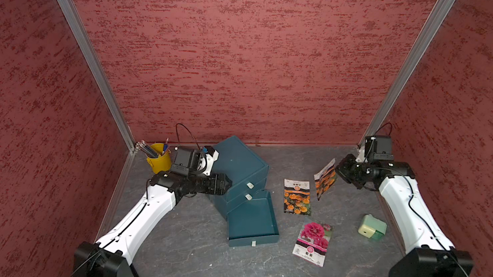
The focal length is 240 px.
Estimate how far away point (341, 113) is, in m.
1.124
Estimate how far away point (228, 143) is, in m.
0.934
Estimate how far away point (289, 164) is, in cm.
116.3
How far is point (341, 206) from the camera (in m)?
1.020
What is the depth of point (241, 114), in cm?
111.8
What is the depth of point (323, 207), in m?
1.009
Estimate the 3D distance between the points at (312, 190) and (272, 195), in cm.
17.9
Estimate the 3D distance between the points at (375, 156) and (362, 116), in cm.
59.4
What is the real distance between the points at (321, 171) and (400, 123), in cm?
39.5
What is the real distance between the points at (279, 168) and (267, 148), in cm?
13.0
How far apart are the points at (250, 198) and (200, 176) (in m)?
0.259
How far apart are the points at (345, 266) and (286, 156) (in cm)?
54.5
